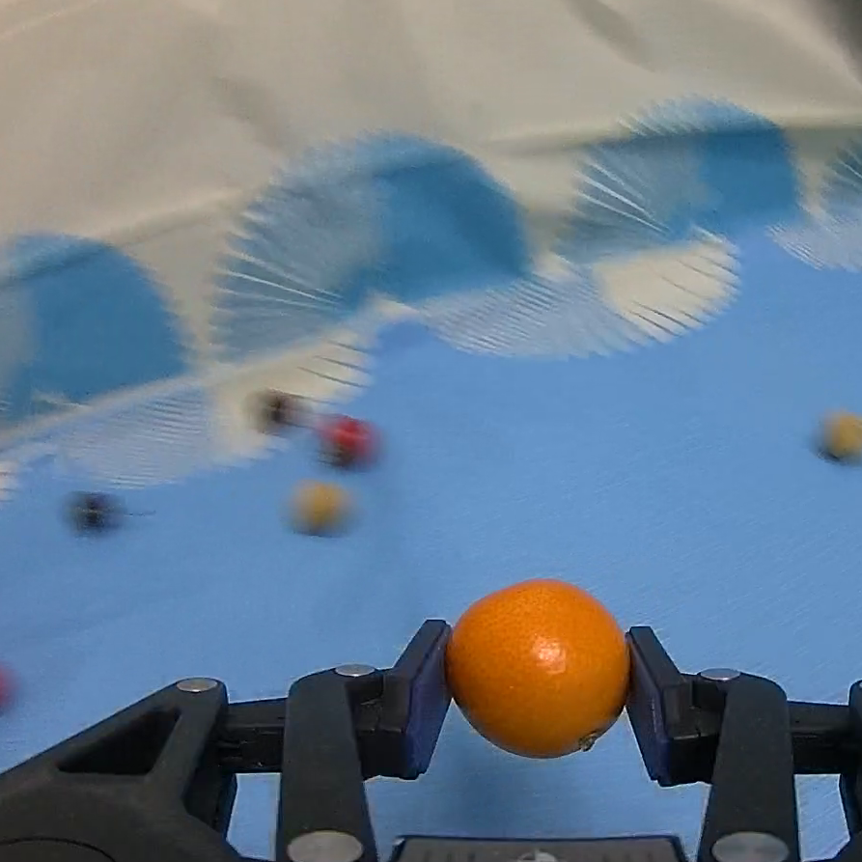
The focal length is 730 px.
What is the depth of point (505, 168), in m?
0.557
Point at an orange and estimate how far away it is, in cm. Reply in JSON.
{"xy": [538, 668], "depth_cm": 11.9}
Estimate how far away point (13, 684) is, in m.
0.295
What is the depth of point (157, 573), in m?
0.358
